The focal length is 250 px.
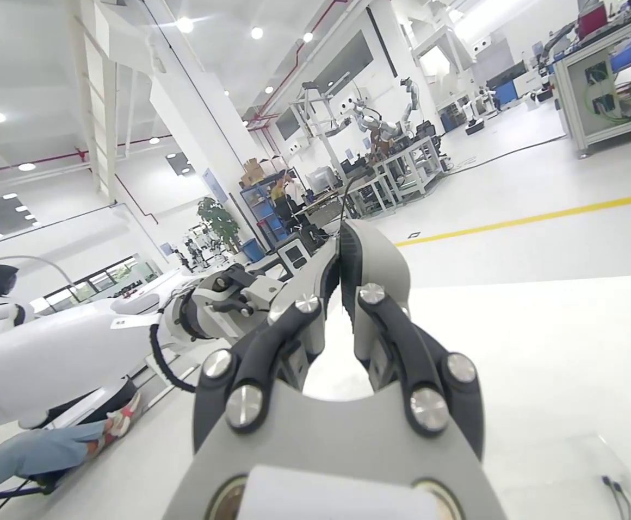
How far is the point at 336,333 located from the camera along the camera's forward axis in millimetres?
564

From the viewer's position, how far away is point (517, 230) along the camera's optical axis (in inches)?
64.58

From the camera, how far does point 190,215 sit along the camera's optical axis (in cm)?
685.2

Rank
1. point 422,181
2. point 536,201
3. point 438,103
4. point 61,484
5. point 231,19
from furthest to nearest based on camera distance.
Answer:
point 438,103, point 231,19, point 422,181, point 61,484, point 536,201

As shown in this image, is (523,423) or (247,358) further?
(523,423)

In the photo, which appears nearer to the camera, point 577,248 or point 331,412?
point 331,412

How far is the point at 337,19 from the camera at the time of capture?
505.4cm

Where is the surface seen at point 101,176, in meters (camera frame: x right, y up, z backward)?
(-5.185, 2.098, -6.307)

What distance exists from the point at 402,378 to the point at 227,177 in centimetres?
556.6

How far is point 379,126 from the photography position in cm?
340.9

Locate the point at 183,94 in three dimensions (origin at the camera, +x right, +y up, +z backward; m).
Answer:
(-2.477, 3.151, -4.537)

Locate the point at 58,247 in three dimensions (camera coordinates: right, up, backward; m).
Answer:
(-5.531, 0.340, -5.857)

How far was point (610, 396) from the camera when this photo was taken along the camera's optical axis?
21.8cm

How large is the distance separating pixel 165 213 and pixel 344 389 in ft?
24.94

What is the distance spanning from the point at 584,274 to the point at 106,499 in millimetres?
2896

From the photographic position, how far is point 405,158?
11.554 feet

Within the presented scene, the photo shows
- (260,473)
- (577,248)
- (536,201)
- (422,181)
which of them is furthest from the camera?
(422,181)

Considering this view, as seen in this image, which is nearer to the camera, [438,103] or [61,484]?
[61,484]

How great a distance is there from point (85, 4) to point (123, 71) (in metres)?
0.96

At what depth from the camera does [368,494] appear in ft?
0.17

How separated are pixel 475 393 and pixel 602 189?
2470mm

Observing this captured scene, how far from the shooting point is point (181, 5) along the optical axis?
13.792 ft

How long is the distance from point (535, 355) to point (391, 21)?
7.31m
